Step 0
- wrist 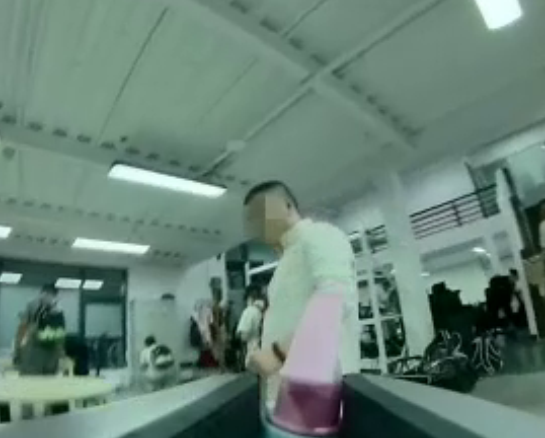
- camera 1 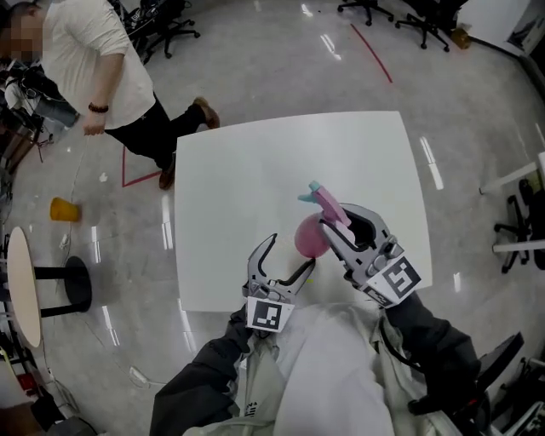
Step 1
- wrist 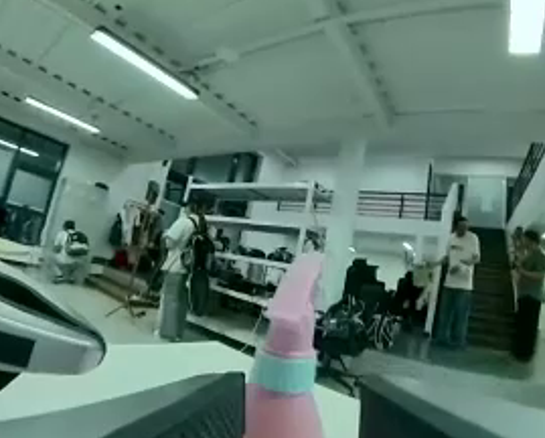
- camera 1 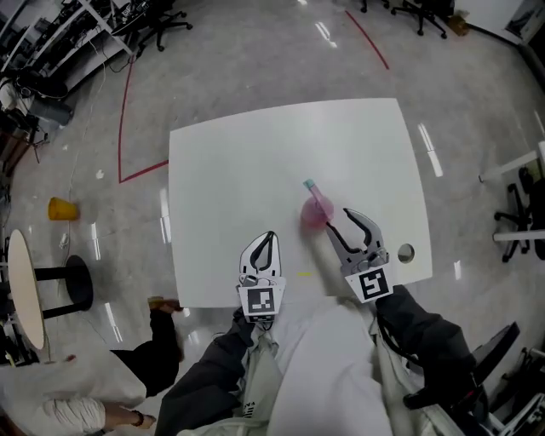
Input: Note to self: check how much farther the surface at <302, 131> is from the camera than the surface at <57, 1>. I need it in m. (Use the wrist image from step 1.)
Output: 1.74m
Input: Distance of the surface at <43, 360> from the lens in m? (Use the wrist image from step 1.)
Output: 0.14m
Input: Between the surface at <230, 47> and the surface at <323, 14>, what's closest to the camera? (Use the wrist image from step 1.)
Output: the surface at <323, 14>
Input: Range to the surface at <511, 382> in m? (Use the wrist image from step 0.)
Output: 2.23m
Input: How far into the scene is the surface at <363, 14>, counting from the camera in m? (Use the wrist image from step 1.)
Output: 1.95m
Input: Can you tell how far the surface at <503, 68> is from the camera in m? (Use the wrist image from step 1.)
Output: 2.06m
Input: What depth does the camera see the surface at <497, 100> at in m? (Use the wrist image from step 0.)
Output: 2.54m
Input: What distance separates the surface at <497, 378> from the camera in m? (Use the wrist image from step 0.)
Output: 2.36m
